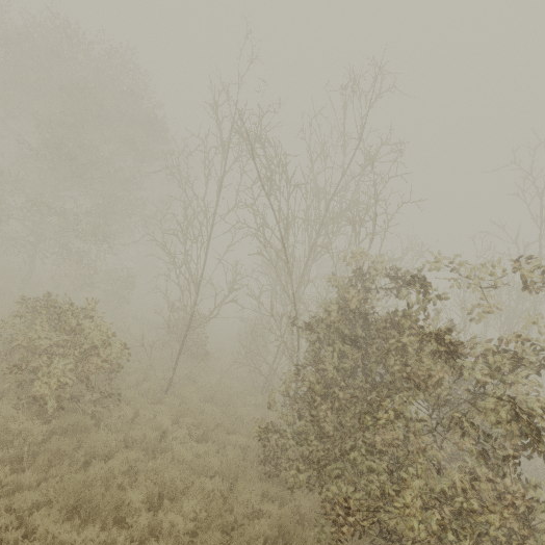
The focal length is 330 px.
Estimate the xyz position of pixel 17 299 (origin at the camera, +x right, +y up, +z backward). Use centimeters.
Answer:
(-1214, -134, -1614)

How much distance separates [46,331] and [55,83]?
15.4 meters

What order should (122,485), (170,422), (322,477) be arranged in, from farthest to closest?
(170,422), (122,485), (322,477)

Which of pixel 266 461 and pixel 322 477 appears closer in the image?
pixel 322 477

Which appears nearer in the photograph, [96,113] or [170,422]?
[170,422]

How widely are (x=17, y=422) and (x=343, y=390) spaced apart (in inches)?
263

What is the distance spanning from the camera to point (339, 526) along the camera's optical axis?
5401 millimetres

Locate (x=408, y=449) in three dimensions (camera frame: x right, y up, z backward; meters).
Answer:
(2.55, -3.34, -5.97)

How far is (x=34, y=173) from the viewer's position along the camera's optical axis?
83.2ft

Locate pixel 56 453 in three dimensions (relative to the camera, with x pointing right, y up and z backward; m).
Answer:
(-4.21, -3.58, -6.42)

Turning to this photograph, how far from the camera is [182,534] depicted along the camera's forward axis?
5506 mm

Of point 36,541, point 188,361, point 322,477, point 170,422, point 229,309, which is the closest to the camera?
point 36,541

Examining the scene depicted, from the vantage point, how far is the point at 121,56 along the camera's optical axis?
820 inches

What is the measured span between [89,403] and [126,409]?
103 cm

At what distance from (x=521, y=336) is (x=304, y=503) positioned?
5989 millimetres

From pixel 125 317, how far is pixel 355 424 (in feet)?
63.9

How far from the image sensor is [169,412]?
994 cm

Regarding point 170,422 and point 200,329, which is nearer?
point 170,422

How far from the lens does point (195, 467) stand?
7431 millimetres

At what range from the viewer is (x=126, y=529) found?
5.34m

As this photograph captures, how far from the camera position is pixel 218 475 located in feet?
26.4

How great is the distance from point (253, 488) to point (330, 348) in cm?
363

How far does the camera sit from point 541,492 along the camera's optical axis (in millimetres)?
5385
